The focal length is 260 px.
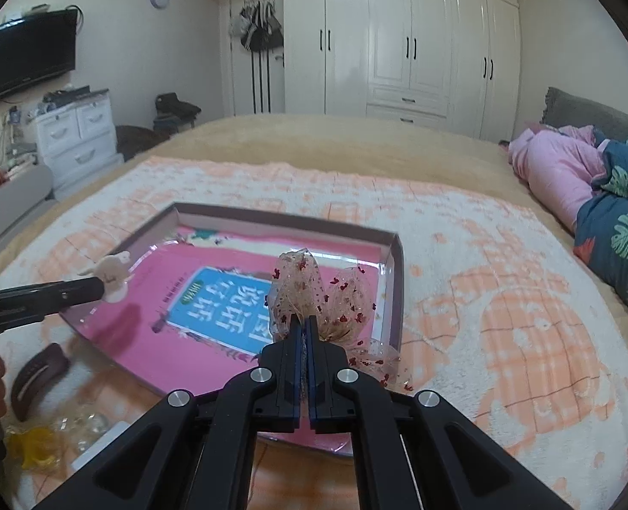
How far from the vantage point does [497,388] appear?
15.8 cm

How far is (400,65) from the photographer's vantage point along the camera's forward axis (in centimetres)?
186.3

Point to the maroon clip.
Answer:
(35, 379)

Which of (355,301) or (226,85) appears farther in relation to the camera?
(226,85)

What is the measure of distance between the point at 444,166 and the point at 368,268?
0.570 meters

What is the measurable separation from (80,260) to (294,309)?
35.9cm

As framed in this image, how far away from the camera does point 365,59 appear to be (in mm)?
1899

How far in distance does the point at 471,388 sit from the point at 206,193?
0.466 m

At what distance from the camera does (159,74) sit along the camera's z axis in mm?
1651

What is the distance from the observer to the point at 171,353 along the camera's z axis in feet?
0.610

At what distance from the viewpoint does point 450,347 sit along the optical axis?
197 millimetres

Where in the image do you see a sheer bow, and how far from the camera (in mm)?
(327, 301), 142 mm

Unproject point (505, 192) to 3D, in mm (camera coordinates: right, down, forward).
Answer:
(519, -169, 554)

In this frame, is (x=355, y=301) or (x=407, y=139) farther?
(x=407, y=139)

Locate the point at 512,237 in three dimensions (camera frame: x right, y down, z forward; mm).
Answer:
(340, -30, 354)

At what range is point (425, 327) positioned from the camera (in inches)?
8.53

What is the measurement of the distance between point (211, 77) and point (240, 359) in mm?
3343

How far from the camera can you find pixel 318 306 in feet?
0.441

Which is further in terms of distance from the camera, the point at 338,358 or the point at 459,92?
the point at 459,92
